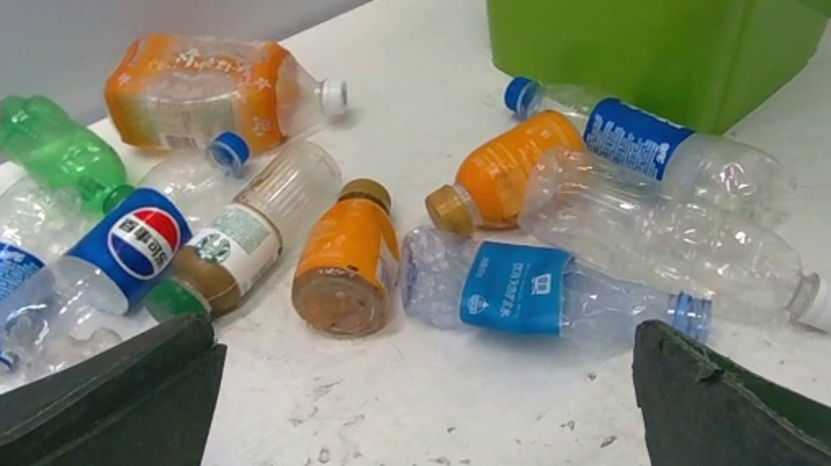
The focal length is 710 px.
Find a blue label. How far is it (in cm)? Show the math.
Pixel: (511, 293)
Opposite edges: (465, 283), (563, 294)
Span in pixels = √((563 − 465)² + (294 − 283)²) = 99 px
Physical span ≈ 6.2 cm
Depth = focal length × physical span / span in pixels = 710 × 6.2 / 99 = 44.5 cm
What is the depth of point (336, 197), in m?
0.54
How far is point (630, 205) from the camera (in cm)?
49.3
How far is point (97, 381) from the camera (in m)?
0.10
